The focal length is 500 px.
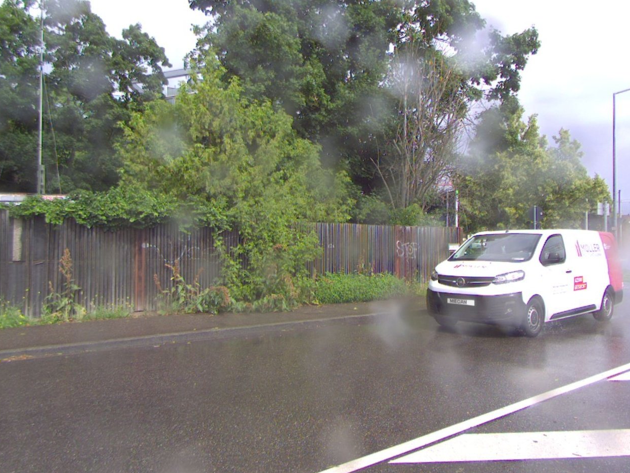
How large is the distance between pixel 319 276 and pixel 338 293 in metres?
0.69

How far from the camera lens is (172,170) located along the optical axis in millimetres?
14771

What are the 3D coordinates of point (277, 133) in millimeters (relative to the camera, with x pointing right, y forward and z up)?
(-1079, 14061, 2810)

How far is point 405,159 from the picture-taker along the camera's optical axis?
55.1 feet

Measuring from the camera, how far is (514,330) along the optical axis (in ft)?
29.9

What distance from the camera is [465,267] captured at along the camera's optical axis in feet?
32.0

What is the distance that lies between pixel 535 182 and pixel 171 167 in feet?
89.7

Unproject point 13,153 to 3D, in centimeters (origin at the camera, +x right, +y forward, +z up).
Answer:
(-1442, 2281, 384)

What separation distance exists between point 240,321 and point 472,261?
4.98m

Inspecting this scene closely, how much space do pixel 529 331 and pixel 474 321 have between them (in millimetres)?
927

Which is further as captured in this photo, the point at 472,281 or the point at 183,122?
the point at 183,122

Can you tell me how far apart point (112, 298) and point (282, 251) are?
3.77m

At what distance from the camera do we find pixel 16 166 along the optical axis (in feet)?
81.1

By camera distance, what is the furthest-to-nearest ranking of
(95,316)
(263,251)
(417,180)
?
(417,180) > (263,251) > (95,316)

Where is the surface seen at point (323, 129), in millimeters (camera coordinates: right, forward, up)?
(307, 19528, 4015)

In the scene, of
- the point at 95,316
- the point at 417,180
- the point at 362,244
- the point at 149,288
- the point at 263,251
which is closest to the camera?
the point at 95,316

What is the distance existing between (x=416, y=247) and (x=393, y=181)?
13.3ft

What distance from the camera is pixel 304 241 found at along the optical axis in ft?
37.8

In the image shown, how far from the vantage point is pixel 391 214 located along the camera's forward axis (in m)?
16.7

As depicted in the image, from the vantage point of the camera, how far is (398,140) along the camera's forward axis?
57.4ft

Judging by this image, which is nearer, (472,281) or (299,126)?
(472,281)

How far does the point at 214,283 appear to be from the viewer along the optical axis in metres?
10.1

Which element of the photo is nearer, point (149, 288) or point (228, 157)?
point (149, 288)
